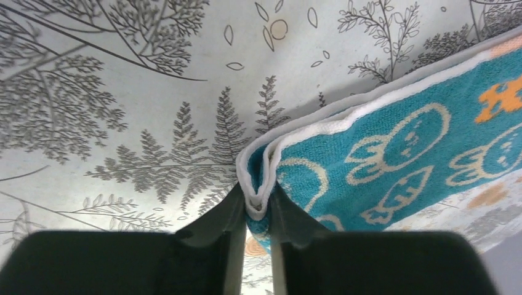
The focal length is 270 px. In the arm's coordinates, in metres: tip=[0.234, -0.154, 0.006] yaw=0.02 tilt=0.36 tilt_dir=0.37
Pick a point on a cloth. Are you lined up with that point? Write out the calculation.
Cloth: pixel (149, 83)
Going straight down, the gripper lands at: (254, 178)
Gap right in the image ≈ -0.040 m
Gap up in the image ≈ 0.068 m
Image right, in the arm's axes = (cos(yaw), sin(yaw)) = (cos(0.02), sin(0.02)) = (1.000, 0.020)
Image up, in the arm's axes = (-sin(yaw), cos(yaw)) = (-0.020, 1.000)
Move = gap right × image right + gap up × image up = -0.040 × (1.000, 0.020) + 0.068 × (-0.020, 1.000) = (-0.041, 0.067) m
New position = tip + move = (0.234, -0.154) + (-0.041, 0.067) = (0.193, -0.087) m
Length of the move = √((-0.041)² + 0.067²) = 0.079 m
Lined up (within 0.02 m)? 0.079 ≥ 0.02, so no
